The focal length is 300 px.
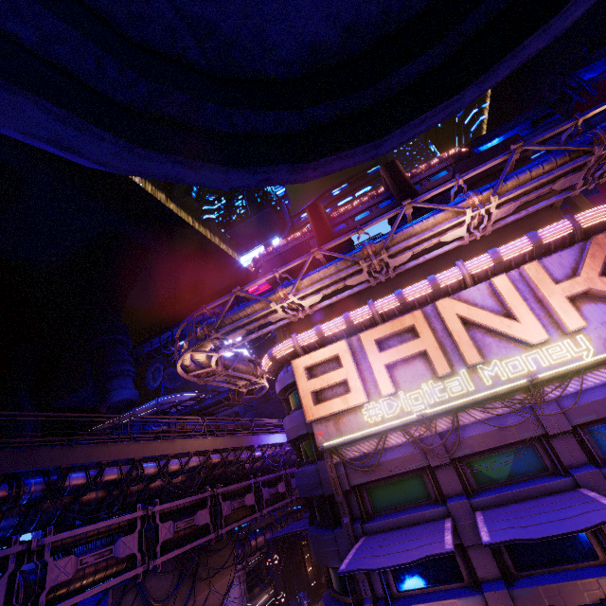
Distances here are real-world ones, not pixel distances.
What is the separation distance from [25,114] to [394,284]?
2178 cm

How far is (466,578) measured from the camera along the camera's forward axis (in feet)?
41.7

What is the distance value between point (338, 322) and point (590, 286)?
11.2m

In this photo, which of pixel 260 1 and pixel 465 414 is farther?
pixel 465 414

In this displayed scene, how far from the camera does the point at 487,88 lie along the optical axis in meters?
1.26

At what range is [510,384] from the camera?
12570 mm

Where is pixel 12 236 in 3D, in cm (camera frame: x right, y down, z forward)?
(-5528, -1272, 5772)

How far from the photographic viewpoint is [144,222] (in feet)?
214

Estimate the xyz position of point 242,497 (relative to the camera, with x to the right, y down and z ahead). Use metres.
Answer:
(-4.51, 14.61, 22.75)

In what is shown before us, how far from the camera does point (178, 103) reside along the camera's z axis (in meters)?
1.01

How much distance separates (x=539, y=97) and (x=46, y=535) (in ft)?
320

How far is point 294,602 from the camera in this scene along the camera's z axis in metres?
40.1

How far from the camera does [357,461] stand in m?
15.4

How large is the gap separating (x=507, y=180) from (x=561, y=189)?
3661 mm

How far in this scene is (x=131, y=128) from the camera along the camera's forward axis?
95cm

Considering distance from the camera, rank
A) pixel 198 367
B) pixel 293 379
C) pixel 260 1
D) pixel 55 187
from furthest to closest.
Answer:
pixel 55 187 > pixel 198 367 > pixel 293 379 > pixel 260 1

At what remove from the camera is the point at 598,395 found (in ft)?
41.2

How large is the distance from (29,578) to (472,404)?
1864cm

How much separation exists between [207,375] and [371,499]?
13.5 metres

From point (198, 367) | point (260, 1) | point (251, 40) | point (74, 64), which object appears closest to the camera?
point (74, 64)

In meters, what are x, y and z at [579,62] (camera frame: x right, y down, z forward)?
(40.76, -35.45, 44.75)

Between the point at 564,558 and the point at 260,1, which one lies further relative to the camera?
the point at 564,558

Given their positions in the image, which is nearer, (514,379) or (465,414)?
(514,379)
